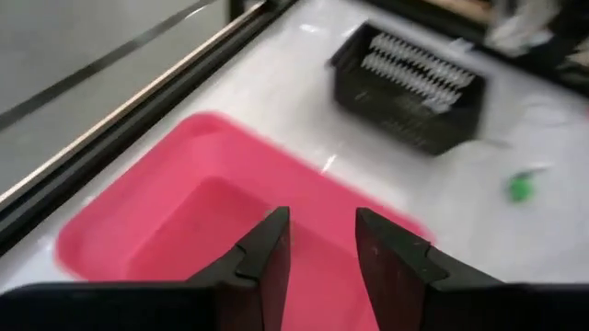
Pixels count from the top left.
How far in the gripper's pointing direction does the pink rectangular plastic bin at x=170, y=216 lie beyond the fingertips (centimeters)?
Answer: 10.7 centimeters
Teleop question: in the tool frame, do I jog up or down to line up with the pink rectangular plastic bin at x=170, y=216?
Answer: Down
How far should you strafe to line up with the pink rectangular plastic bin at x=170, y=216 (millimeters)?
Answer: Left 109 millimeters
